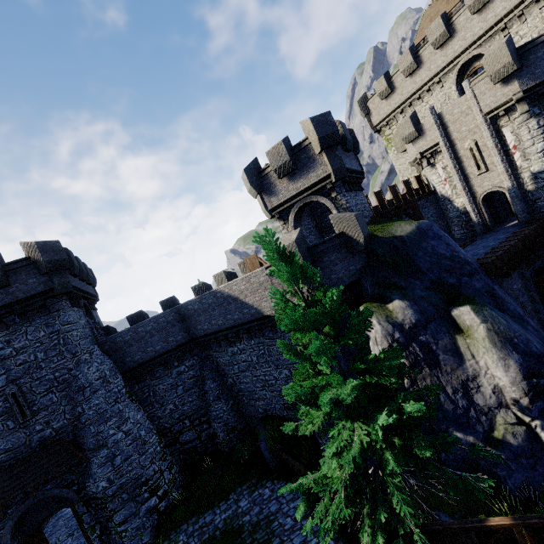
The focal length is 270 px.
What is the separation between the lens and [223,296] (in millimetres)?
16719

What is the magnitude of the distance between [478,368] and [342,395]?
7.50 meters

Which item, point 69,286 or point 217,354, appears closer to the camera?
point 69,286

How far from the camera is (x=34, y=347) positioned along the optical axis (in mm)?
15305

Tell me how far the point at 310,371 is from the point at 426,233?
1037 cm

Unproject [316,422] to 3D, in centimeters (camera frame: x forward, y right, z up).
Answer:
(896, 147, -497)

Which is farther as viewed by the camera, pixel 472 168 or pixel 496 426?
pixel 472 168

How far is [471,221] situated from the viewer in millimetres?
23234

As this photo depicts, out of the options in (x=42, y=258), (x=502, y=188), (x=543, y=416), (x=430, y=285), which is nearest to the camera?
(x=543, y=416)

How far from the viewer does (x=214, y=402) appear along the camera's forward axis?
18.9 metres

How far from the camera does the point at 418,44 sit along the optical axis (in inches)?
1312

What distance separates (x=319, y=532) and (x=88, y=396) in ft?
48.5

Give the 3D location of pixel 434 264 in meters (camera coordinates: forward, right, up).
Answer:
(13.85, 8.29, 0.37)

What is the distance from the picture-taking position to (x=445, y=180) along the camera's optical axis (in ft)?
76.7

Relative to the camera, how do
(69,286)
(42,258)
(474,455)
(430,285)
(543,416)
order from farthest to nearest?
(69,286) → (42,258) → (430,285) → (543,416) → (474,455)

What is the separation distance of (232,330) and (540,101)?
2473 centimetres

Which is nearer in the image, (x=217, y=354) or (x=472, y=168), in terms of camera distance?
(x=217, y=354)

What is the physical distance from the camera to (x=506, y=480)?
9688mm

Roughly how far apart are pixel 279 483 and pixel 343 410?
30.1 feet

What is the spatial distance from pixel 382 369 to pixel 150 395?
17.1 metres

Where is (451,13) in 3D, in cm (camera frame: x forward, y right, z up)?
(2966, 1960, 2822)

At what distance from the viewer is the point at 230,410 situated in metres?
18.8

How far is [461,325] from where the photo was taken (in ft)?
38.6
